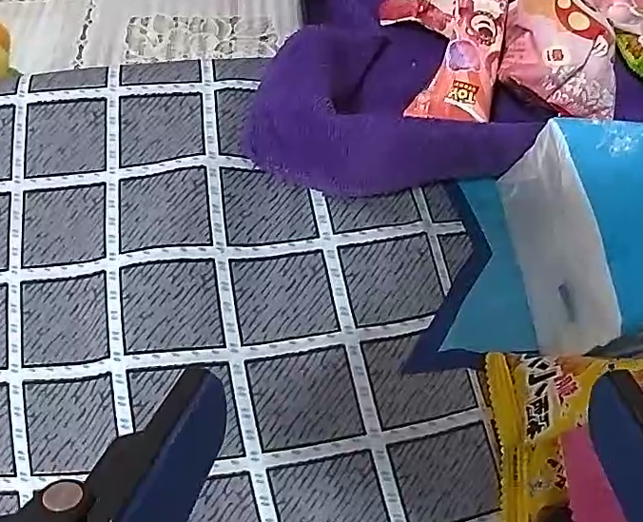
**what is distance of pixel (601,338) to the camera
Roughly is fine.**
Its depth is about 0.18 metres.

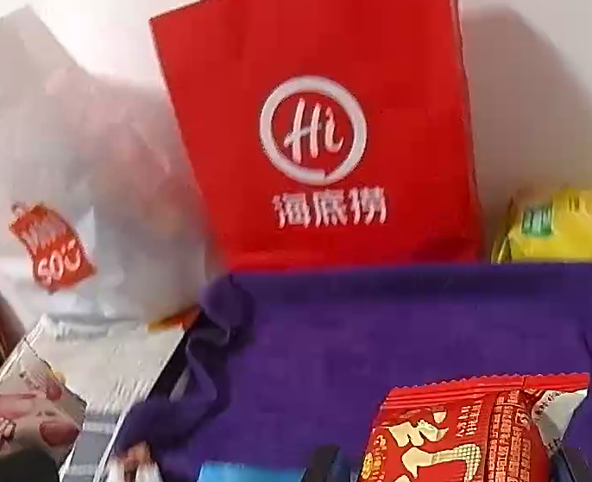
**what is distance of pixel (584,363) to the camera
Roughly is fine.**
Its depth is about 0.31 metres.

